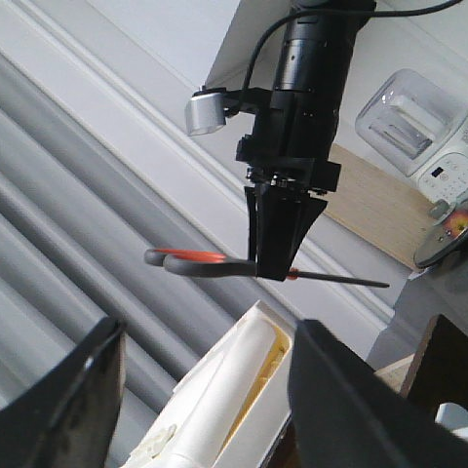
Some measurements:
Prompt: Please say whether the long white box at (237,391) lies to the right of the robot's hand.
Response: Yes

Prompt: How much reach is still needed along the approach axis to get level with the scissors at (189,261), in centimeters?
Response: 17.2 cm along the approach axis.

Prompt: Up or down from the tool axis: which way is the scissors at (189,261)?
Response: In the end effector's frame, pointing straight at the scissors at (189,261) requires the gripper to move down.

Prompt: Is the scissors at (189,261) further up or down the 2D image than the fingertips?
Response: In the 2D image, the scissors at (189,261) appears further up.

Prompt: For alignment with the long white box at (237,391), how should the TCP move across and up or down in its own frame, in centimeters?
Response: To center the long white box at (237,391) on the tool axis, the gripper moves 2.6 cm right and 19.0 cm down.

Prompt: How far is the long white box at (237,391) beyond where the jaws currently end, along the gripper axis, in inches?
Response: The long white box at (237,391) is 8.2 in ahead.

